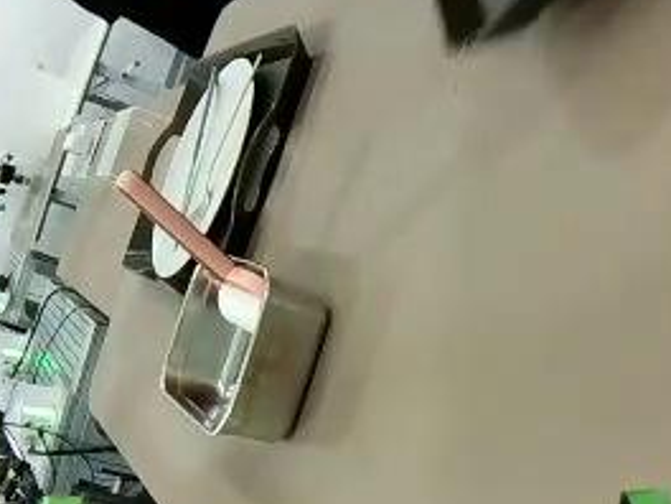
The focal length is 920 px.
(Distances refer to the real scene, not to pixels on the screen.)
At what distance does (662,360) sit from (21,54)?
487.7 cm

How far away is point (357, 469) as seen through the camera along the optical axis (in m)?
0.56

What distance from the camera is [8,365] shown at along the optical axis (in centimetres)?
298.1

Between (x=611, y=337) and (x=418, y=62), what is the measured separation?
0.33 meters

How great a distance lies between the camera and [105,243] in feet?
8.04

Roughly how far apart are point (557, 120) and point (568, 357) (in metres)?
0.14

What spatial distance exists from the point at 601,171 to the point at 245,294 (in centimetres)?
31.2

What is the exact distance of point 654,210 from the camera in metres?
0.41

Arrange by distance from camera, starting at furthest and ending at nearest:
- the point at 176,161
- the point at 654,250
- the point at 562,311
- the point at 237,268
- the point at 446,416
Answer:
the point at 176,161 → the point at 237,268 → the point at 446,416 → the point at 562,311 → the point at 654,250

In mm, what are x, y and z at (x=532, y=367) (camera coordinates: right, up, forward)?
(97, -57, 447)

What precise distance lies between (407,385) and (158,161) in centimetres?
83.6

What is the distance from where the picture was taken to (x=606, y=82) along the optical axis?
1.533ft

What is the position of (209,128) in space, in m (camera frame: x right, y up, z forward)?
(-0.147, 0.144, 1.063)

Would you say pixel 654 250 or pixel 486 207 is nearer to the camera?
pixel 654 250

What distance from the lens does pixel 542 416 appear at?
0.43 meters

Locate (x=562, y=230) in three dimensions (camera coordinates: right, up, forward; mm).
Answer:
(116, 11, 460)

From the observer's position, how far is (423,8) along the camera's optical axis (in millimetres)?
694

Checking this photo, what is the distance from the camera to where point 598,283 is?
425mm

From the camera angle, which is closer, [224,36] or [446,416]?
[446,416]

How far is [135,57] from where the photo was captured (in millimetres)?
4629

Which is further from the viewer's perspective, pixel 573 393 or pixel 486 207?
pixel 486 207

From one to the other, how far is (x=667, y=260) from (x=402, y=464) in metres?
0.21

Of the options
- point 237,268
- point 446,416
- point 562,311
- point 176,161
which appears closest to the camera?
point 562,311
